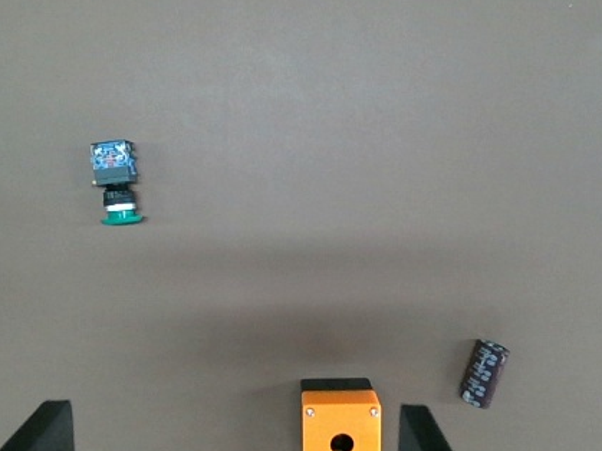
Q: Relative to where the hand is now, is the orange box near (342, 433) left or right?
A: right
Q: Tool frame: the orange box's up/down offset from the tool axis (mm)? Number only. Count up as positive.
A: -178
